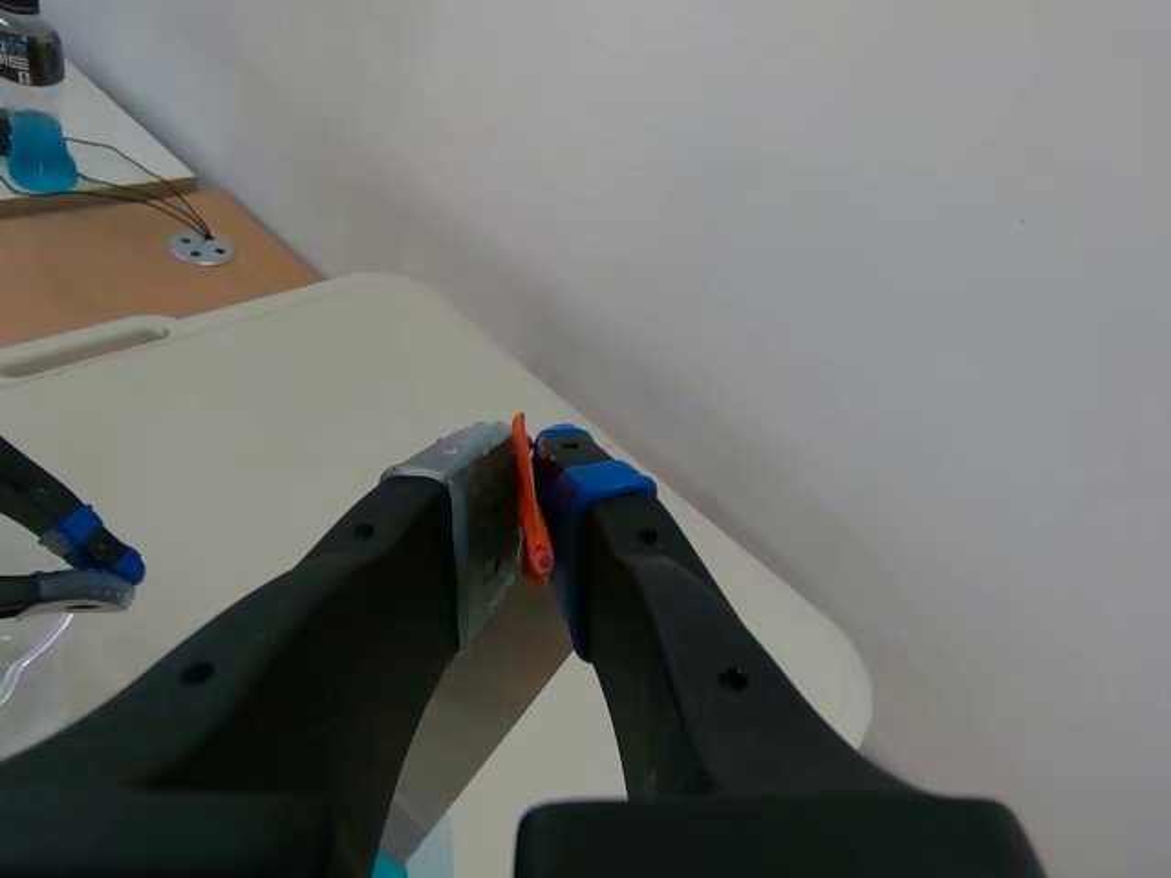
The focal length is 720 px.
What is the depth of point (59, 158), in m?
0.874
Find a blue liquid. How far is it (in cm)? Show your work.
Position in the image: (42, 165)
Edges: (42, 114), (42, 192)
Size in the image = 192 - 114 = 78 px
Actual size: about 9.1 cm
Depth = focal length * actual size / size in the image = 720 * 9.1 / 78 = 84.0 cm
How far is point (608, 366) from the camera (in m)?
0.748
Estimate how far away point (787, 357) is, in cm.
63.0
